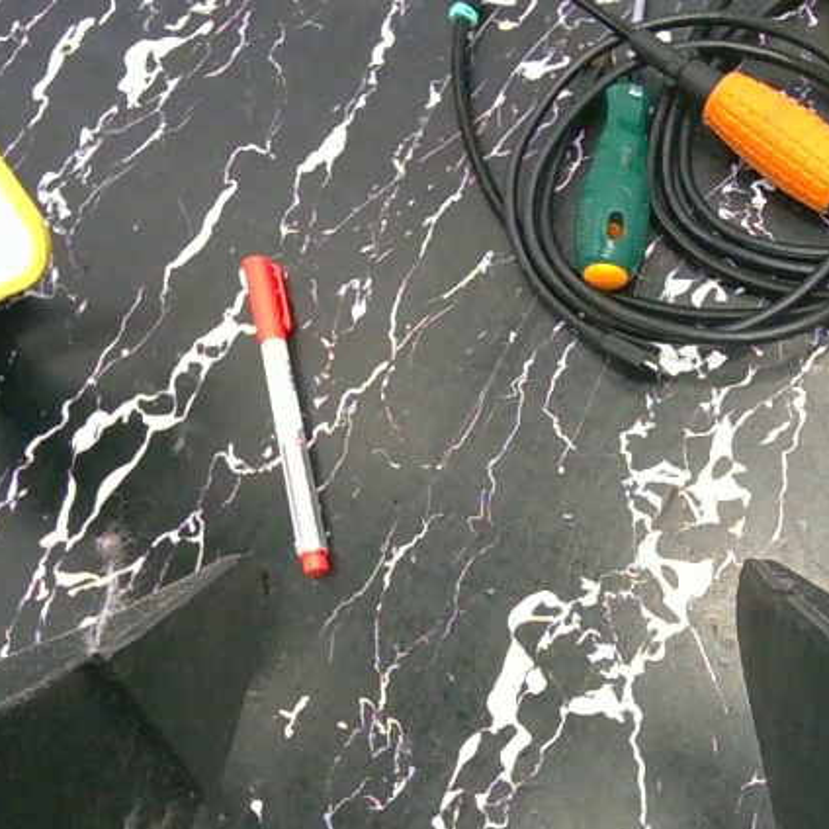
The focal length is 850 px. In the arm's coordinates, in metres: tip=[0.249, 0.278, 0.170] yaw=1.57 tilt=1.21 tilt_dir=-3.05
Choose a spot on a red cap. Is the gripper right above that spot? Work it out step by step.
Red cap: at (264, 274)
Spot straight below the gripper: (625, 666)
Gap right in the picture ~ -0.142 m
Gap up in the picture ~ 0.165 m
Picture right, in the arm's axes = (cos(yaw), sin(yaw)) = (cos(1.57), sin(1.57)) = (0.001, 1.000)
Picture up, in the arm's axes = (-sin(yaw), cos(yaw)) = (-1.000, 0.001)
Move = gap right * picture right + gap up * picture up = -0.142 * (0.001, 1.000) + 0.165 * (-1.000, 0.001) = (-0.165, -0.142) m
New position = tip + move = (0.249, 0.278) + (-0.165, -0.142) = (0.084, 0.136) m
Distance to move = sqrt((-0.165)**2 + (-0.142)**2) = 0.218 m
Lined up (within 0.02 m)? 0.218 >= 0.02, so no
